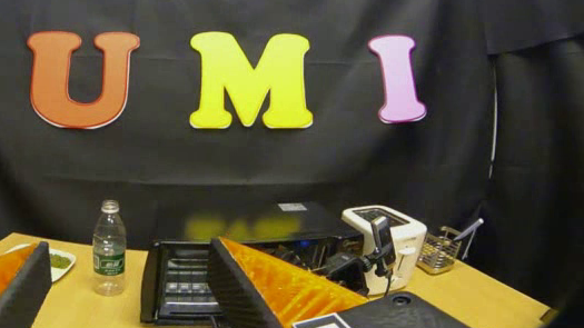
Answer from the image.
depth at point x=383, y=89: 1.014 metres
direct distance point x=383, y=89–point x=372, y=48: 0.138 metres
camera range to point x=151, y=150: 0.851 metres
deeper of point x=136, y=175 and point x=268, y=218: Point x=136, y=175
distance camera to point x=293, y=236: 0.534 metres
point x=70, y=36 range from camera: 0.732 metres
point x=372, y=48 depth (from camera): 1.002 metres
